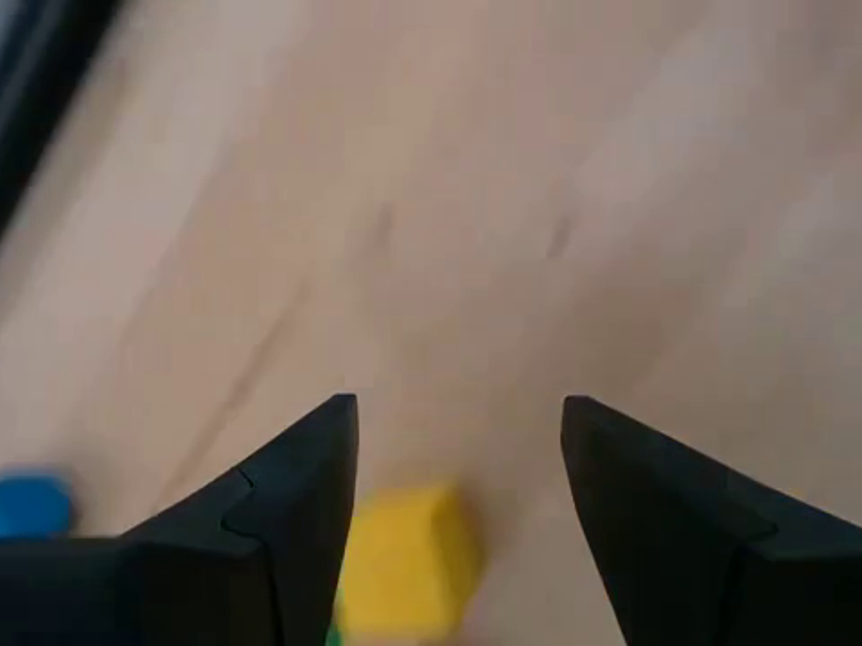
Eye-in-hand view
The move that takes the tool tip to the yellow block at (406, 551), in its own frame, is 1 centimeter left, 4 centimeters down and 2 centimeters forward.
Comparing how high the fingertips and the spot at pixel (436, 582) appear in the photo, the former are higher.
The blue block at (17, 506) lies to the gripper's left.
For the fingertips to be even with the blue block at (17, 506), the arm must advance 7 centimeters.
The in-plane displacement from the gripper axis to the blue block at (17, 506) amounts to 14 centimeters left and 7 centimeters down.
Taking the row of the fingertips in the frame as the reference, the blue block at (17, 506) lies below it.
